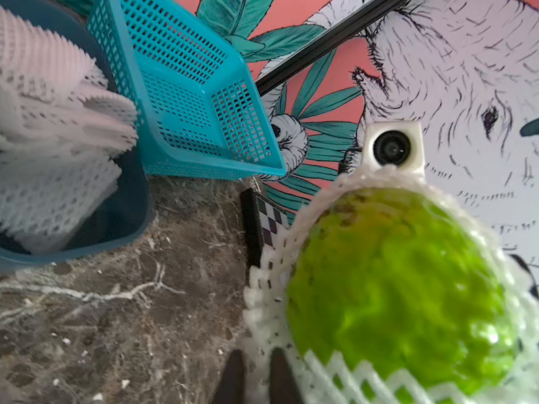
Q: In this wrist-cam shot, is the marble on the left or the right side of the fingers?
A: left
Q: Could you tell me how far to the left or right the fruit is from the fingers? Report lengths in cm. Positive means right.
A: 4.0
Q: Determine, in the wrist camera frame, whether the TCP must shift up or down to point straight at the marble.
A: down
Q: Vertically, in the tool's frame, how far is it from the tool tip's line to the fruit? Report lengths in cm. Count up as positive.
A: 2.3
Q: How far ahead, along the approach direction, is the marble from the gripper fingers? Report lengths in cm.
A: 8.8
